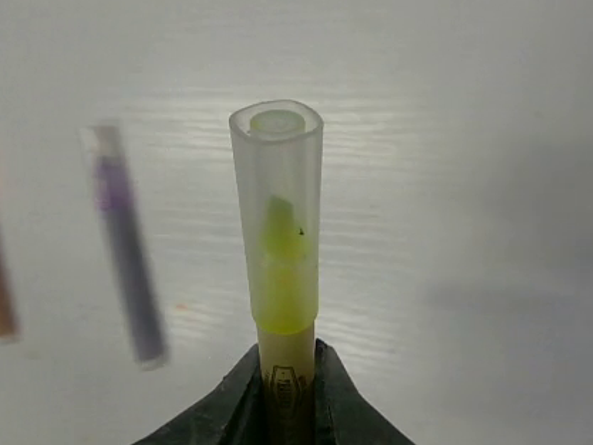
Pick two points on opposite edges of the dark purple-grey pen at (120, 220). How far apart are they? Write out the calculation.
Physical size ≈ 11.9 cm
Edges: (99, 127), (153, 366)
Size in pixels = √((153 − 99)² + (366 − 127)²) = 245 px
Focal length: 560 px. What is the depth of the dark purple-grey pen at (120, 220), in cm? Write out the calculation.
Depth = focal length × physical size ÷ size in pixels = 560 × 11.9 ÷ 245 = 27.2 cm
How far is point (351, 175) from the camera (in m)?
0.23
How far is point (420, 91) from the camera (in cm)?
20.9
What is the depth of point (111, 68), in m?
0.25
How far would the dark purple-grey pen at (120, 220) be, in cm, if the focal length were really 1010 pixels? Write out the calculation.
Depth = focal length × physical size ÷ size in pixels = 1010 × 11.9 ÷ 245 = 49.1 cm
